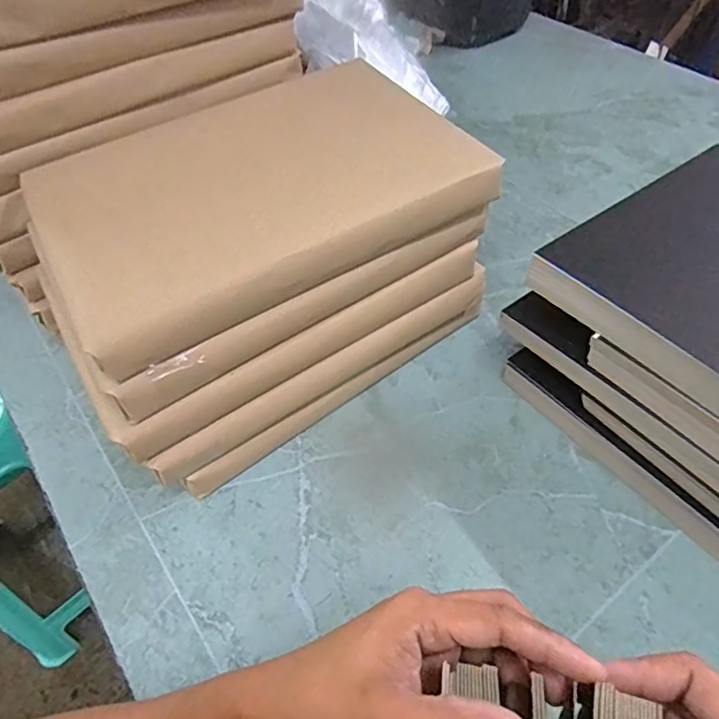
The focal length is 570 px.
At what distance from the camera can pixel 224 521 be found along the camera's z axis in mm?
547

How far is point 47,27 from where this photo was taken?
0.54 m

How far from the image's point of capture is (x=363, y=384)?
616 mm

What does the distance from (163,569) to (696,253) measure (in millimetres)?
541

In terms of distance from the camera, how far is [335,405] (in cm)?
60.8

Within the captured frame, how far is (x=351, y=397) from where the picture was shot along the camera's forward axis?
0.62m

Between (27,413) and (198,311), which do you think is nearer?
(198,311)

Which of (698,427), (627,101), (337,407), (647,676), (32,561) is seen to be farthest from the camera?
(32,561)

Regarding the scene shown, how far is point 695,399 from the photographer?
16.76 inches

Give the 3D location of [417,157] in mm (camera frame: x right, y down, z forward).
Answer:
(55, -190, 536)

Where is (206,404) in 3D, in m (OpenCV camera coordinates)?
(-0.137, 0.040, 0.511)

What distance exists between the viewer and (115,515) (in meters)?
0.56

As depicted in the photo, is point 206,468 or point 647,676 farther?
point 206,468

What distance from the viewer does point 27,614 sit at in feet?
3.87

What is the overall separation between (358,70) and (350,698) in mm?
617

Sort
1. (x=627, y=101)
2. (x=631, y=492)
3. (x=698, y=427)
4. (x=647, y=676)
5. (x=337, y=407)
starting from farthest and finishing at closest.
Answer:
(x=627, y=101) > (x=337, y=407) > (x=631, y=492) > (x=698, y=427) > (x=647, y=676)

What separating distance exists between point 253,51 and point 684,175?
0.47m

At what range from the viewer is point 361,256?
513 millimetres

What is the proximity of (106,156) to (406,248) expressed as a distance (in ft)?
1.06

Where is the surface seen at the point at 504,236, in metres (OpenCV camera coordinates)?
(0.201, -0.169, 0.784)

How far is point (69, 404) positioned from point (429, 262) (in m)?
0.44

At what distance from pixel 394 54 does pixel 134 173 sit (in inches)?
23.45

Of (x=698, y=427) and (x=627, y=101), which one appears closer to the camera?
(x=698, y=427)
